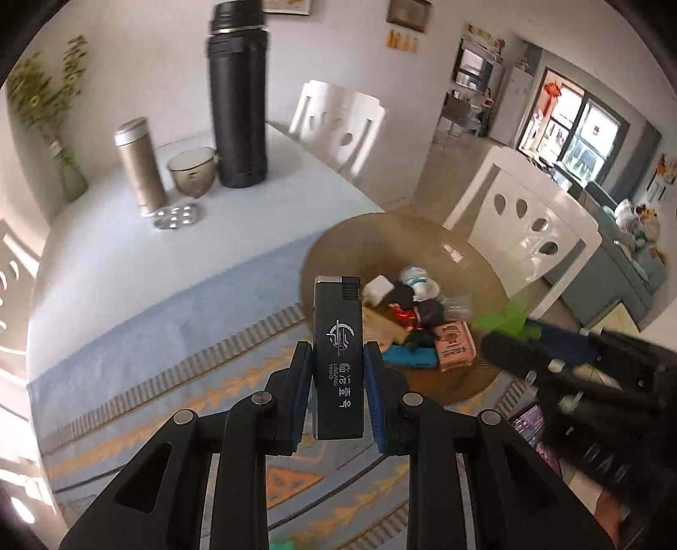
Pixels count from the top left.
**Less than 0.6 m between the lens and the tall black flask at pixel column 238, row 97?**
Yes

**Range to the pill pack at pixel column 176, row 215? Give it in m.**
0.412 m

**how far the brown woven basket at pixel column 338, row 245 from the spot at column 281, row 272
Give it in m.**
0.092 m

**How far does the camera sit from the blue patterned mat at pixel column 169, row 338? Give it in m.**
0.277 m

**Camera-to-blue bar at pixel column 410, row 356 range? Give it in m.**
0.285 m

